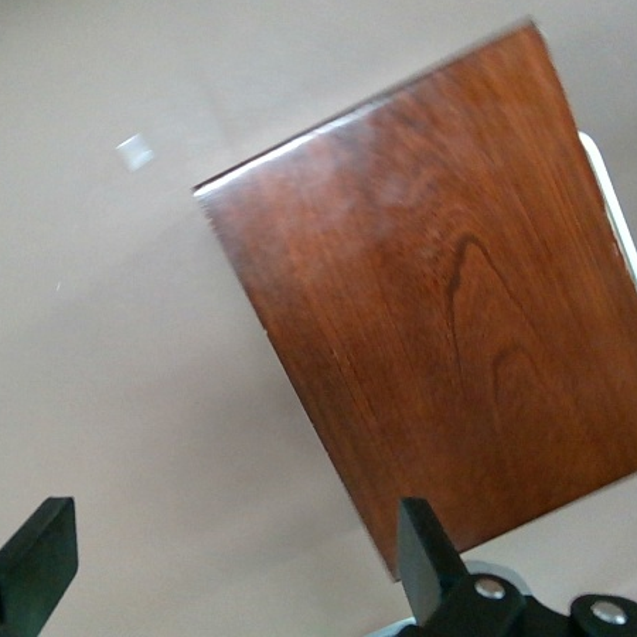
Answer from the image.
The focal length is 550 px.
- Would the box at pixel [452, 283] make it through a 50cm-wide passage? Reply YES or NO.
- YES
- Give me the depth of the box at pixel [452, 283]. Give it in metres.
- 0.390m
